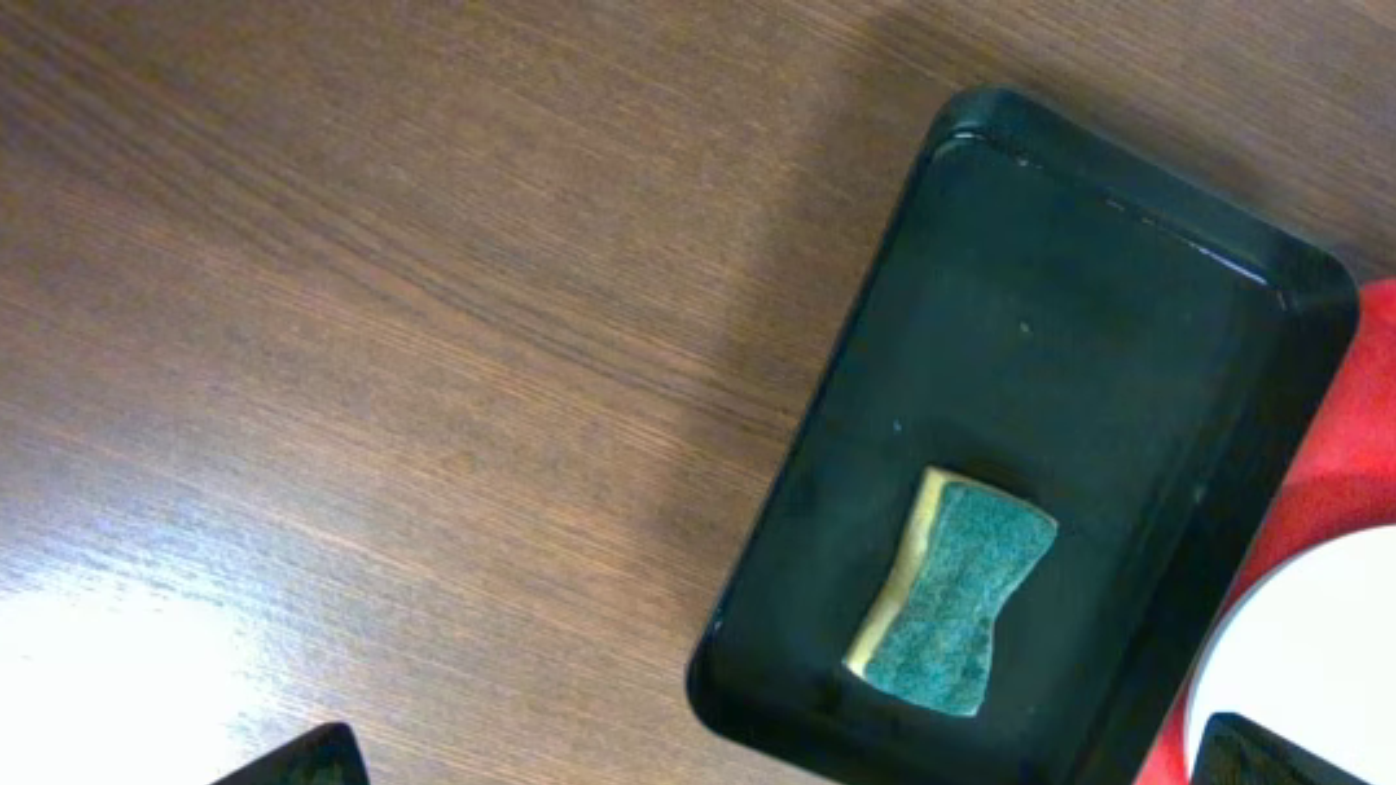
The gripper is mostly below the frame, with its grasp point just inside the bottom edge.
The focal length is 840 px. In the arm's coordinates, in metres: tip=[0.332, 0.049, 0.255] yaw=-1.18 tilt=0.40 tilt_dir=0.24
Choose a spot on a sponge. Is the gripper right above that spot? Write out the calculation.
Sponge: at (977, 540)
Spot straight below the gripper: (743, 506)
Offset right in the picture ≈ 0.093 m
Offset up in the picture ≈ -0.009 m
Picture right, in the arm's axes = (cos(yaw), sin(yaw)) = (cos(-1.18), sin(-1.18)) = (0.381, -0.925)
Picture up, in the arm's axes = (-sin(yaw), cos(yaw)) = (0.925, 0.381)
Move = offset right × picture right + offset up × picture up = 0.093 × (0.381, -0.925) + (-0.009) × (0.925, 0.381) = (0.027, -0.089) m
Target = tip + move = (0.332, 0.049) + (0.027, -0.089) = (0.359, -0.040) m
Length of the move = √(0.027² + (-0.089)²) = 0.093 m
Lined up (within 0.02 m)? 0.093 ≥ 0.02, so no
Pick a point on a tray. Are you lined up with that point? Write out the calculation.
Tray: at (1099, 332)
Spot straight below the gripper: (743, 506)
Offset right in the picture ≈ 0.152 m
Offset up in the picture ≈ 0.076 m
Picture right, in the arm's axes = (cos(yaw), sin(yaw)) = (cos(-1.18), sin(-1.18)) = (0.381, -0.925)
Picture up, in the arm's axes = (-sin(yaw), cos(yaw)) = (0.925, 0.381)
Move = offset right × picture right + offset up × picture up = 0.152 × (0.381, -0.925) + 0.076 × (0.925, 0.381) = (0.128, -0.112) m
Target = tip + move = (0.332, 0.049) + (0.128, -0.112) = (0.460, -0.063) m
Length of the move = √(0.128² + (-0.112)²) = 0.170 m
Lined up (within 0.02 m)? 0.170 ≥ 0.02, so no
